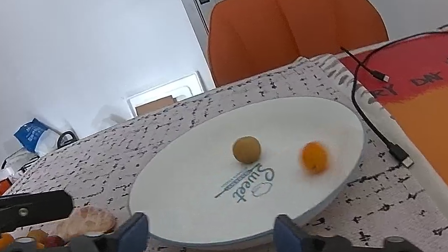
Prompt: Swiping on a touchscreen showing this image from the small orange fruit at (314, 156) straight over to the small brownish round fruit at (246, 150), would the swipe go left or right?
Response: left

Prompt: After img = np.fliplr(img), which side of the small orange fruit at (314, 156) is the small brownish round fruit at (246, 150) on, left or right?
Response: right

